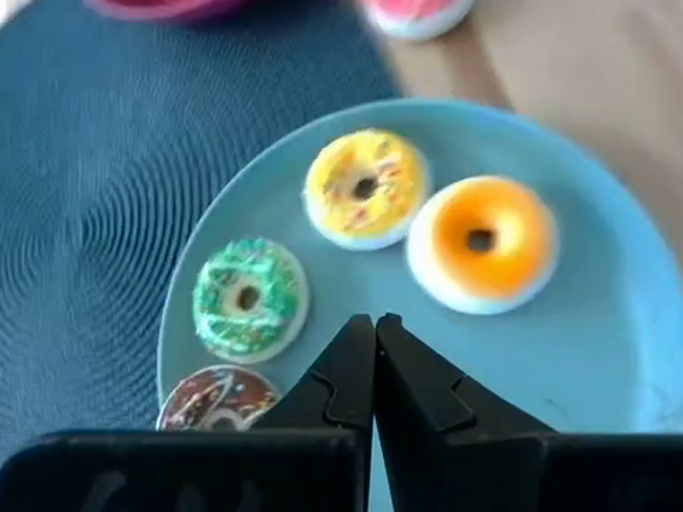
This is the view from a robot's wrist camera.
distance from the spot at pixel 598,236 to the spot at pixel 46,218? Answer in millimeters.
Just about 282mm.

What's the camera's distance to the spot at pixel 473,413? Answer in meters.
Around 0.062m.

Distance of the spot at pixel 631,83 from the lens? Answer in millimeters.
About 177mm.

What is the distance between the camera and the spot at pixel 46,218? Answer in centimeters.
Around 26.4cm.

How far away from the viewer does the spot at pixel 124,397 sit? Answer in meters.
It's 0.216m away.

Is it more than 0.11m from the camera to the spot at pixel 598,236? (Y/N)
Y

